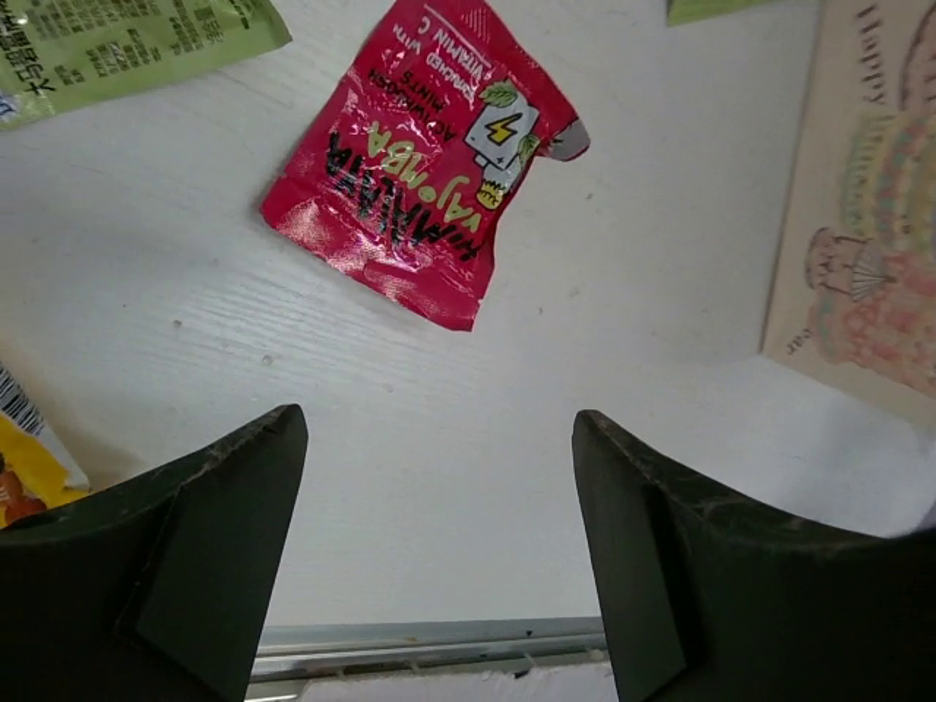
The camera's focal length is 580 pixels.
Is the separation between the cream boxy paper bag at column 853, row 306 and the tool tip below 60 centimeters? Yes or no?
Yes.
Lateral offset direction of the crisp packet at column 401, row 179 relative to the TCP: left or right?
left
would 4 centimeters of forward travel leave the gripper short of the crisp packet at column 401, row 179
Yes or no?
Yes.
